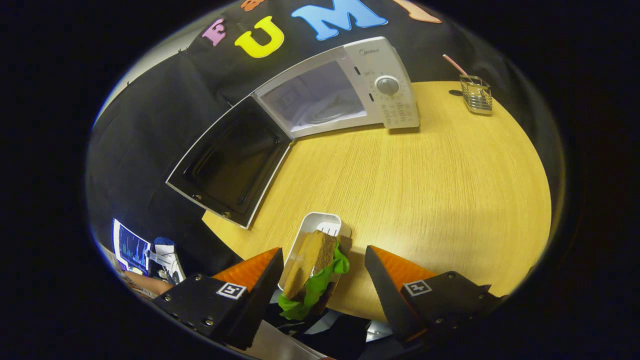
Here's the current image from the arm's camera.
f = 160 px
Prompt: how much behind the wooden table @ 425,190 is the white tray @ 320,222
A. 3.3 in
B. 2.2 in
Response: B. 2.2 in

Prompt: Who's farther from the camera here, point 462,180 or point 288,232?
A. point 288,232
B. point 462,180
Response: A. point 288,232

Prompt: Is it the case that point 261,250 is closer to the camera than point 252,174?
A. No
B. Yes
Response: B. Yes

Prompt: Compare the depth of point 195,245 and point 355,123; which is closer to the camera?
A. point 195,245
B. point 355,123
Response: B. point 355,123

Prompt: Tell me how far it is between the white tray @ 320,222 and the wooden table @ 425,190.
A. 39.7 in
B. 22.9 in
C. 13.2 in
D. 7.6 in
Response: D. 7.6 in

